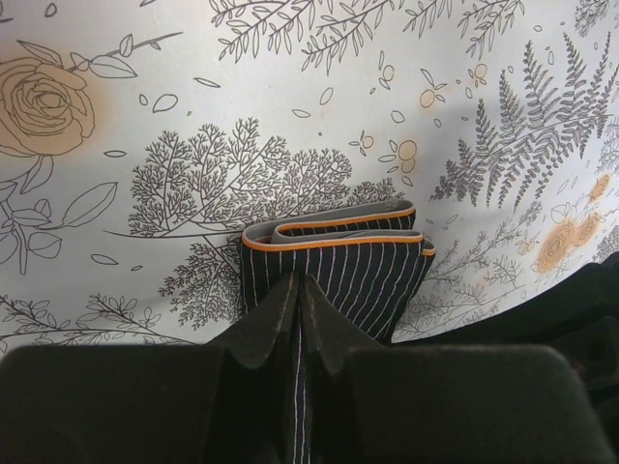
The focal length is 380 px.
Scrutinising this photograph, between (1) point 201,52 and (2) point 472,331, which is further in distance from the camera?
(2) point 472,331

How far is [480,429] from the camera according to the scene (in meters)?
0.03

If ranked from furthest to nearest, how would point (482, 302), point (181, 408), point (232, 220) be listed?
point (482, 302), point (232, 220), point (181, 408)

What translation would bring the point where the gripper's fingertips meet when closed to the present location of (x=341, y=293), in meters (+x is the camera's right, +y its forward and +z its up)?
(0.019, 0.014, -0.007)

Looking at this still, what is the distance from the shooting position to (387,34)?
14.6 centimetres

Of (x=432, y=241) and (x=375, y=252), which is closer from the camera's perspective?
(x=375, y=252)

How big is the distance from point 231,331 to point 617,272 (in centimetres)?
14.8

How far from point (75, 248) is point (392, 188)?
134mm

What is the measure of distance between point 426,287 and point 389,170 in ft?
0.29

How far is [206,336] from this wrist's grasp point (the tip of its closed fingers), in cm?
5.0

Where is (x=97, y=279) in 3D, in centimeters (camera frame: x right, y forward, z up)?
(-7.1, 13.1, -1.5)

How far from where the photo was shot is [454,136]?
0.615ft

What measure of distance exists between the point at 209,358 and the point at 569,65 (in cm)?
25.5

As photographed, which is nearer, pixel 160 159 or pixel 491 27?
pixel 160 159

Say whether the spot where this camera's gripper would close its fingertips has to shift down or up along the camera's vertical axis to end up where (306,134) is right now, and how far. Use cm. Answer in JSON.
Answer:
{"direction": "up", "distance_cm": 5.7}

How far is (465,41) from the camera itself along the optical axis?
0.17m

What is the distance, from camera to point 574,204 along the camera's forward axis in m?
0.28

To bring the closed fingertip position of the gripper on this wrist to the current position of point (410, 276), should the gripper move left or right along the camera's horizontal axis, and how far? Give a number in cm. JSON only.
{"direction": "right", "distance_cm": 5.0}

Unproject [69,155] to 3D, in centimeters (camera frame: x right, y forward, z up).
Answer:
(-6.9, 11.2, 2.4)

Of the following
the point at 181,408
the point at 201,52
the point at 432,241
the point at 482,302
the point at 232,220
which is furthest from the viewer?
the point at 482,302

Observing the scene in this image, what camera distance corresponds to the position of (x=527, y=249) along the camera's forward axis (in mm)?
272

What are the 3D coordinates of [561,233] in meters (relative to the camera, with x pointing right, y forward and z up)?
(0.200, 0.289, 0.002)

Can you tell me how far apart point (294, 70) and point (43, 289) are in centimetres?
11.3

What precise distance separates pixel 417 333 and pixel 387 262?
109mm

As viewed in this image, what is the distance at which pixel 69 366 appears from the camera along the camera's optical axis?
1.29 inches

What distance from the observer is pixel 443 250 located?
222 millimetres

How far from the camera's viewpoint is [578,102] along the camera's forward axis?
0.745 ft
